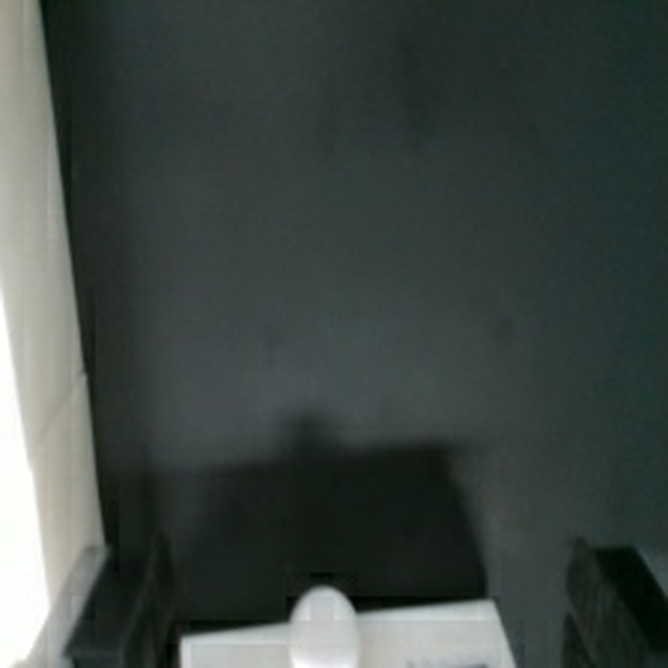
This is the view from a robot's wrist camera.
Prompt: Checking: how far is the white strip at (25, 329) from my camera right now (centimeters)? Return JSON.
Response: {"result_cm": 10.5}

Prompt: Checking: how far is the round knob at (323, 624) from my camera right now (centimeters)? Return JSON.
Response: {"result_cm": 12.6}

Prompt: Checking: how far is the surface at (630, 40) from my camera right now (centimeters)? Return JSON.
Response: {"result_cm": 12.4}

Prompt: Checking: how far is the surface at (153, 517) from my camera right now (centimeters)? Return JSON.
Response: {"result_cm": 14.1}

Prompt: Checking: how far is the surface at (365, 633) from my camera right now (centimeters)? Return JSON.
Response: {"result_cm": 15.1}

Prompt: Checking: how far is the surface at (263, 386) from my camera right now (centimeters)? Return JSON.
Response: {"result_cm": 13.6}

